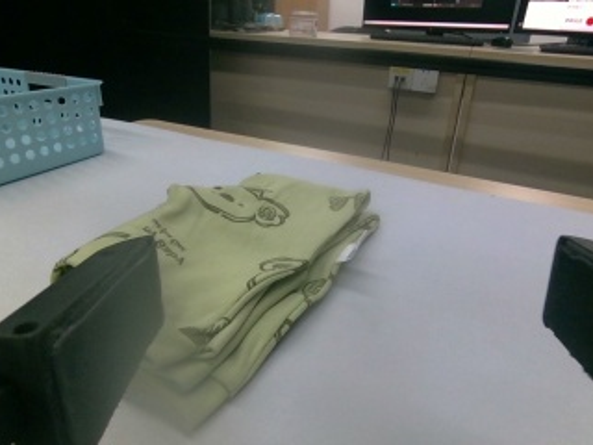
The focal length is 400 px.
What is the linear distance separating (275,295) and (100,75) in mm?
1318

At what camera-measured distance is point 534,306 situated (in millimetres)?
251

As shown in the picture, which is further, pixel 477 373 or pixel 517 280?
pixel 517 280

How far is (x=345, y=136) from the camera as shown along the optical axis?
1.561 m

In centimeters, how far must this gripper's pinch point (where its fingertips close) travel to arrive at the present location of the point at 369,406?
11.3

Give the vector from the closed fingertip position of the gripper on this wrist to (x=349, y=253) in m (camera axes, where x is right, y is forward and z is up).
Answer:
(0.021, 0.158, -0.014)

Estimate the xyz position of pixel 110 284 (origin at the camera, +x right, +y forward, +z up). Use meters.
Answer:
(-0.033, 0.073, -0.011)

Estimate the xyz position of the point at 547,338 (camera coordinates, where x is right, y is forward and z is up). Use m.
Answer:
(0.146, 0.226, -0.067)

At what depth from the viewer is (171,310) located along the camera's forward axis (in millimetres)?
205

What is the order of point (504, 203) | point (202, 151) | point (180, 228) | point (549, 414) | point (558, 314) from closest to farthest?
point (558, 314) < point (549, 414) < point (180, 228) < point (504, 203) < point (202, 151)

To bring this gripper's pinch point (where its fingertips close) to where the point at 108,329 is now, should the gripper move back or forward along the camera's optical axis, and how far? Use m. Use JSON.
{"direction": "back", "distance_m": 0.041}

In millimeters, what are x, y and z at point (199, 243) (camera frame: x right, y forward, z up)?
(-61, 259, -13)

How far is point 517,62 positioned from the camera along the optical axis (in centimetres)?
99.0

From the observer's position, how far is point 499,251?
1.018 feet

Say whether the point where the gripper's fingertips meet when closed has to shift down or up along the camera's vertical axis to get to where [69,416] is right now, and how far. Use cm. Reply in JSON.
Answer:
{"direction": "down", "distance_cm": 2.2}

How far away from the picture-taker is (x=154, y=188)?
0.408 m

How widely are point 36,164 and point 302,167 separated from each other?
0.915 feet

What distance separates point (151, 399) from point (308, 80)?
147.9cm

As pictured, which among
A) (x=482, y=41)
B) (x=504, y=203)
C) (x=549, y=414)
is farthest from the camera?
(x=482, y=41)

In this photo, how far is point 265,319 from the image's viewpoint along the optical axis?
0.220 m

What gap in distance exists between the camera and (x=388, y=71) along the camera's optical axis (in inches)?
54.96

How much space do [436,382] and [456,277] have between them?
0.100m

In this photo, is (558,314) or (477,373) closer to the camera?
(558,314)

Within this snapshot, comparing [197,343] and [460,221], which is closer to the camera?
[197,343]

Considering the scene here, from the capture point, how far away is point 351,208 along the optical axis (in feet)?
1.032

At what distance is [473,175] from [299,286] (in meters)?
1.378

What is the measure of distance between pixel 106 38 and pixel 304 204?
1.254m
